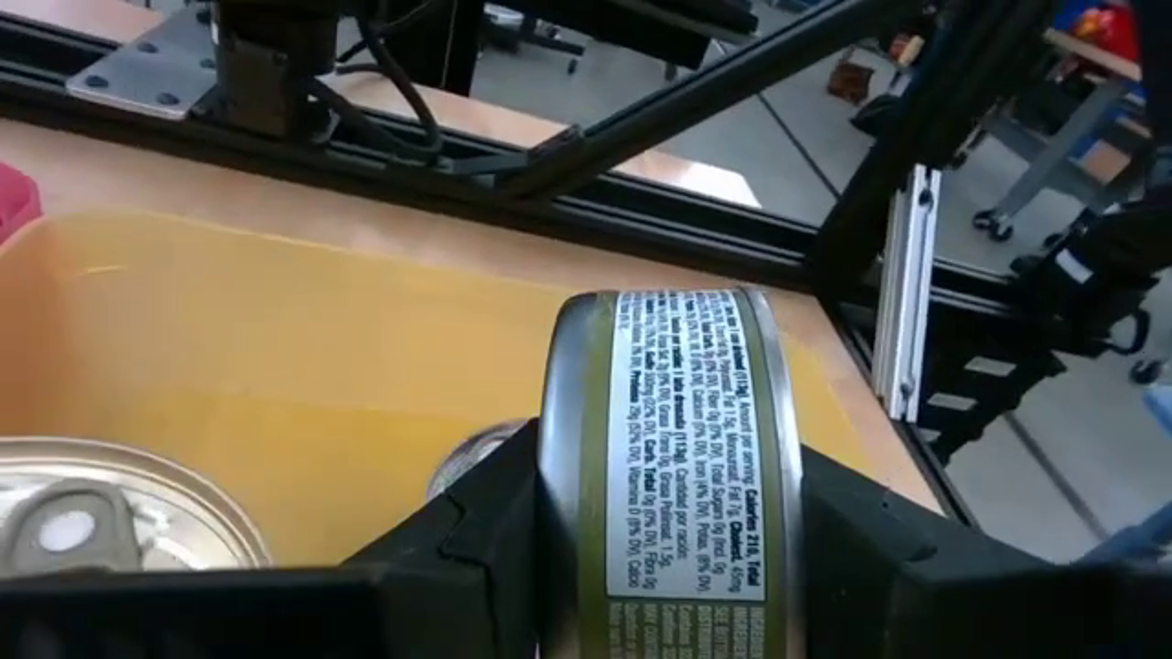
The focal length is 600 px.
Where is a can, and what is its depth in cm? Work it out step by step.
Position in the image: (669, 449)
Endpoints: (540, 475), (800, 472)
Span in pixels = sqrt((800 - 540)^2 + (475 - 472)^2) = 260 px
Physical span ≈ 3.4 cm
Depth = focal length * physical span / span in pixels = 600 * 3.4 / 260 = 7.8 cm
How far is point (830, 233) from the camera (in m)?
0.395
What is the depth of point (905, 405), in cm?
34.1
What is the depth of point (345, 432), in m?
0.216
